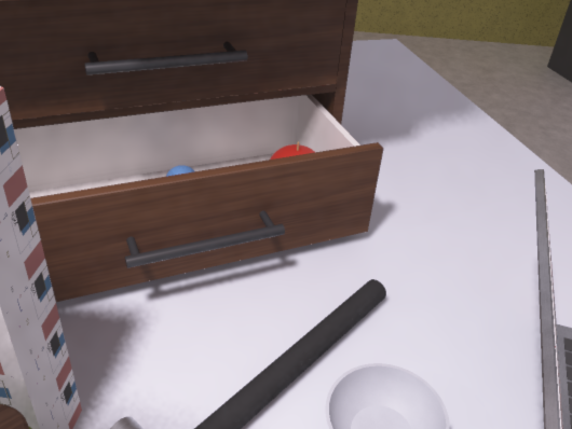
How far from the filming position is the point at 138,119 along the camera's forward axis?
27.82 inches

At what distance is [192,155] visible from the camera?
0.766m

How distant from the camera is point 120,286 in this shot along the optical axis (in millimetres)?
591

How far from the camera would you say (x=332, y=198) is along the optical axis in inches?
25.02

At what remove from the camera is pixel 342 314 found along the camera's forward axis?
0.569 metres

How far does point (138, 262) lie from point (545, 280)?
0.342 metres

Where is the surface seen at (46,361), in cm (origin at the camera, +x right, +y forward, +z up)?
(-16.8, 41.9, -10.4)

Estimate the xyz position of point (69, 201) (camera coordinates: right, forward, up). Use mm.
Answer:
(-186, 513, 12)

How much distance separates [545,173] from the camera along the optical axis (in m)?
0.858

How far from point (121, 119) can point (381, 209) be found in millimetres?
340

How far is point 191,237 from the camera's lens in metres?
0.590

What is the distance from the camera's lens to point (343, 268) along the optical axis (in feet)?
2.164

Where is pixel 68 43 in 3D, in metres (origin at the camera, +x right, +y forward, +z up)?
(-0.201, 0.553, 0.159)

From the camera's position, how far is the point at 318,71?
0.676m
